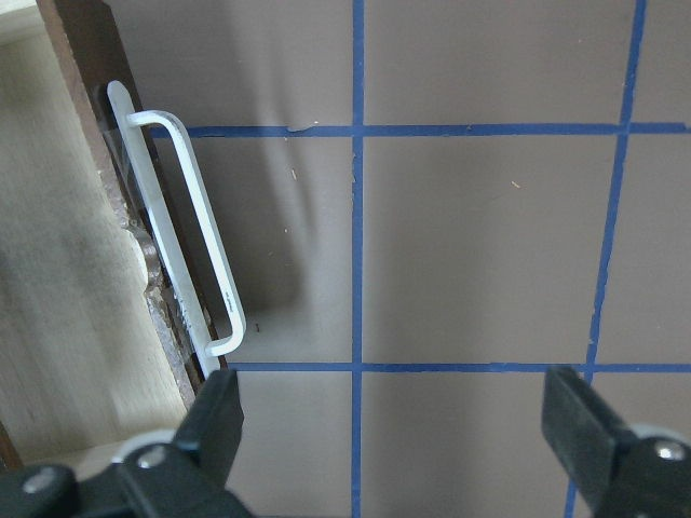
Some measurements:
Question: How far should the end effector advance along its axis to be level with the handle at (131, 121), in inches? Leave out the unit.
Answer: 6.5

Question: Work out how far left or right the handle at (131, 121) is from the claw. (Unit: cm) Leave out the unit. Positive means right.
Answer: -15.0

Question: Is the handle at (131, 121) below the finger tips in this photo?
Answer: no

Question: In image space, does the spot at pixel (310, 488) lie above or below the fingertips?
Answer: below

